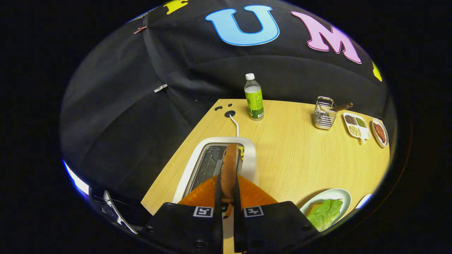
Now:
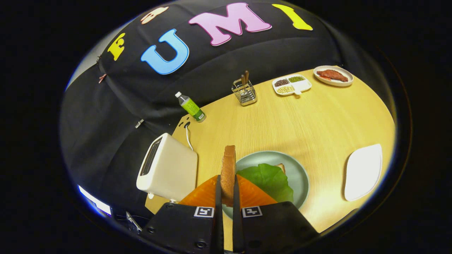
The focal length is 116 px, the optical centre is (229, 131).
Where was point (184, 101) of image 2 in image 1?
[251, 88]
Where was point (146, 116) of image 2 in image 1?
[172, 82]
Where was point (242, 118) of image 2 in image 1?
[316, 142]
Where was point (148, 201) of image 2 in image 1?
[149, 203]
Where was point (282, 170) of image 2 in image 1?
[340, 206]
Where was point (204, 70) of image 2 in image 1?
[284, 62]
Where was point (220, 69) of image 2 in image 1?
[300, 71]
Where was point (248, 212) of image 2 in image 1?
on the gripper
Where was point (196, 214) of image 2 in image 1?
on the gripper
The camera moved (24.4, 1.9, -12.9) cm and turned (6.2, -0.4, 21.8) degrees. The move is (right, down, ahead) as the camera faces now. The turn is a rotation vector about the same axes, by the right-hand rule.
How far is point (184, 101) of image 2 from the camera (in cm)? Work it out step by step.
In image 1: (251, 88)
Lens distortion: too large to triangulate
Depth by eye ~ 51.7 cm
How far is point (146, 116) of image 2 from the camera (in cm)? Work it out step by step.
In image 1: (172, 82)
Lens distortion: too large to triangulate
Depth by eye ~ 84.3 cm
